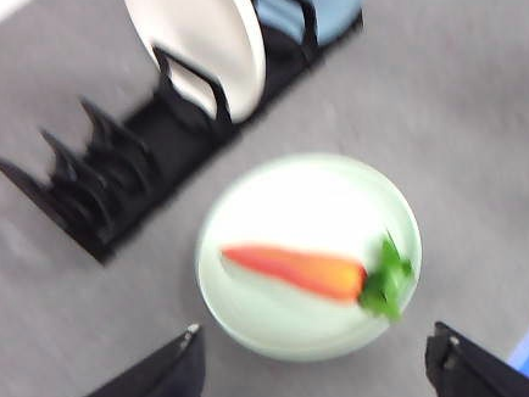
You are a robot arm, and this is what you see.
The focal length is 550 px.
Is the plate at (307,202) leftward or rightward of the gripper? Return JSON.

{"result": "left"}

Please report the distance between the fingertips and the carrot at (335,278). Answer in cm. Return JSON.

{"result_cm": 34.7}

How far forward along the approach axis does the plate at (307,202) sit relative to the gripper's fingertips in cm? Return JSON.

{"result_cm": 40.4}

